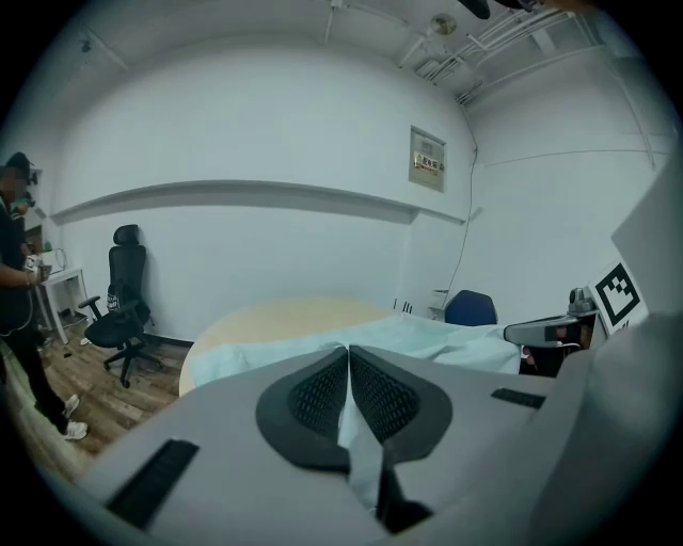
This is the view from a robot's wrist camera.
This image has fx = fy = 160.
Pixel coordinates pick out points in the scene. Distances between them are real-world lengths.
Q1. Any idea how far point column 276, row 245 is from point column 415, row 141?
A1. Looks like 1.473 m.

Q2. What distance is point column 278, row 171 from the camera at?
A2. Around 0.906 m.

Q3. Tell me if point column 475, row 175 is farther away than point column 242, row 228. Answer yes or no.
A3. yes

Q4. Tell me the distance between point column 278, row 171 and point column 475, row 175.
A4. Somewhere around 1.899 m.

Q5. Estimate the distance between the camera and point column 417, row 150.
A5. It's roughly 1.133 m from the lens.

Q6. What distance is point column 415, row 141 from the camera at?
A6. Depth: 1.106 m.

